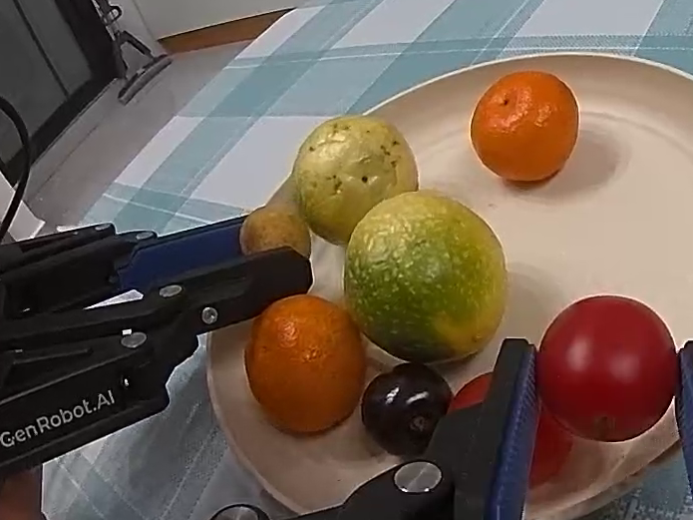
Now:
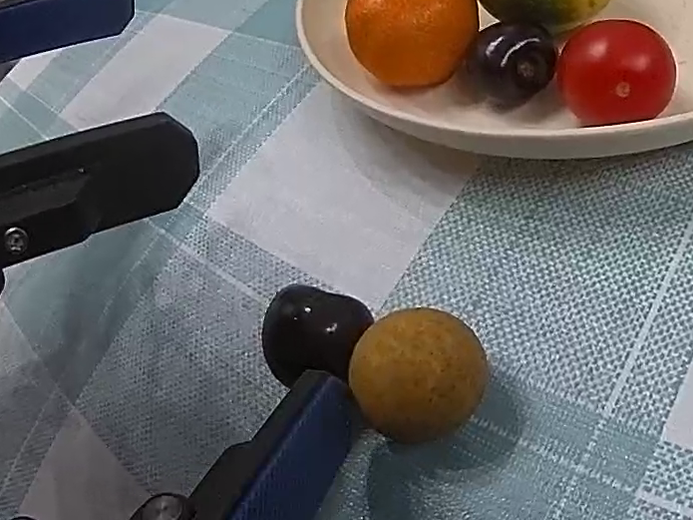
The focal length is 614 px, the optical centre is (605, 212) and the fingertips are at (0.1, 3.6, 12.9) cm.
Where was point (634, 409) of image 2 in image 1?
out of view
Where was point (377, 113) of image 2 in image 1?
[281, 491]
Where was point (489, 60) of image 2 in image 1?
[382, 413]
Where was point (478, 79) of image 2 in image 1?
[374, 432]
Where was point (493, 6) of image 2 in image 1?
[377, 343]
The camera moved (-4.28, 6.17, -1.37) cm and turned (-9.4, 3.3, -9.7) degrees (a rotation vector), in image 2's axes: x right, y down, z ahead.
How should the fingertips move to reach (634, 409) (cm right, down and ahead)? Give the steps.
In image 1: out of view, so can't triangulate
Depth by eye ≈ 12.7 cm
Right of the camera = (x - centre x) · depth / focal length = (634 - 605) · 12.7 / 614 = 0.6 cm
Down from the camera = (y - centre y) · depth / focal length = (409 - 212) · 12.7 / 614 = 4.1 cm
Offset = (right, down, depth) - fingertips = (0.6, 4.1, 12.7) - (0.1, 3.6, 12.9) = (0.5, 0.5, -0.2) cm
Between the fingers? yes
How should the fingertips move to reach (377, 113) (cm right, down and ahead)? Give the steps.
In image 1: (281, 491)
Lens distortion: too large to triangulate
Depth by eye ≈ 14.8 cm
Right of the camera ≈ -5.9 cm
Down from the camera ≈ -2.5 cm
Offset = (right, down, depth) - fingertips = (-5.9, -2.5, 14.8) - (0.1, 3.6, 12.9) = (-6.0, -6.1, 1.9) cm
Between the fingers? no
